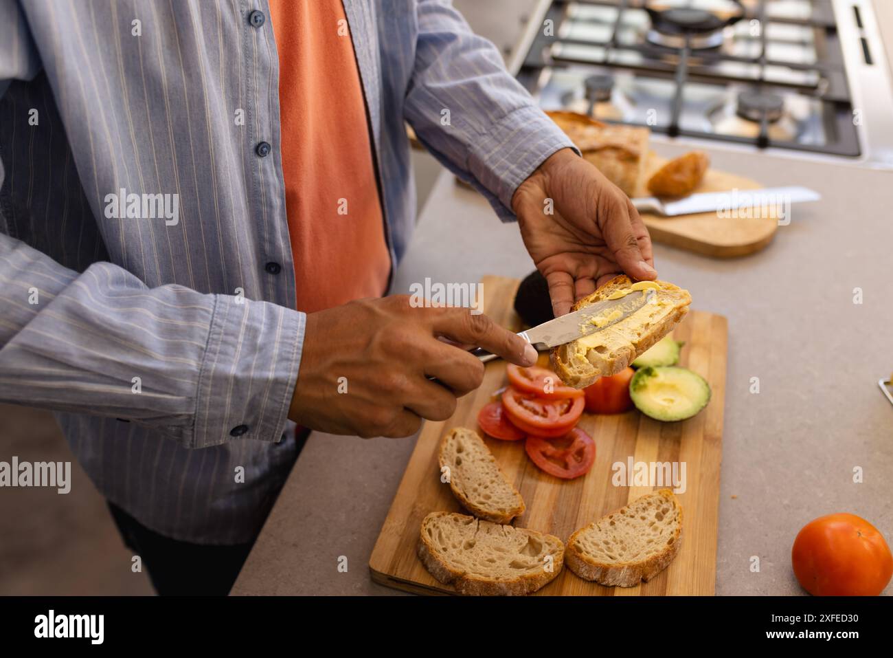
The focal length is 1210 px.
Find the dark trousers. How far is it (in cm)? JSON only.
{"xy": [181, 560], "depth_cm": 121.8}
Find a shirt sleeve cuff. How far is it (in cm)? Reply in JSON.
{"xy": [247, 372], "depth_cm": 89.6}
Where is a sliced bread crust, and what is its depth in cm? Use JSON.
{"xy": [488, 554], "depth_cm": 102.2}
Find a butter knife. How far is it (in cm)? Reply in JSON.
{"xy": [580, 322], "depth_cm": 105.1}
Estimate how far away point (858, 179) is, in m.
1.479
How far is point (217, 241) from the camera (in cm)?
101.8
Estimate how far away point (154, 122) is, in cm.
95.9
